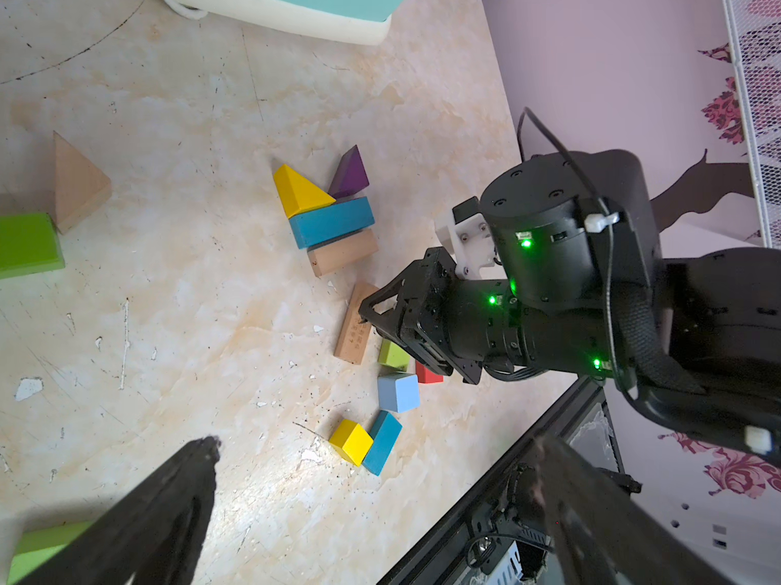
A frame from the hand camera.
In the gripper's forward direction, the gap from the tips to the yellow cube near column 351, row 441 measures 144 mm.
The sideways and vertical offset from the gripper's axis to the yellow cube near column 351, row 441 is 16 mm left and 181 mm down.
